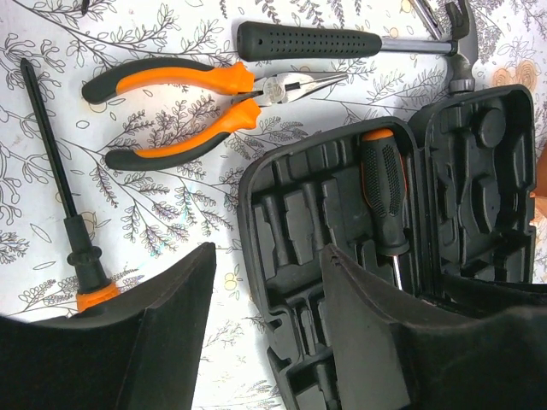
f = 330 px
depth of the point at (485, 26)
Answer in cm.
about 30.3 centimeters
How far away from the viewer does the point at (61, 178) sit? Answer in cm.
about 17.5 centimeters
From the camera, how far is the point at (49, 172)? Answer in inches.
about 7.0 inches
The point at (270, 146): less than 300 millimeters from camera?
yes
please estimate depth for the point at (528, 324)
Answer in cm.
about 3.4 centimeters
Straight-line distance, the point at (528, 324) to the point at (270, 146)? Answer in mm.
about 206 millimeters
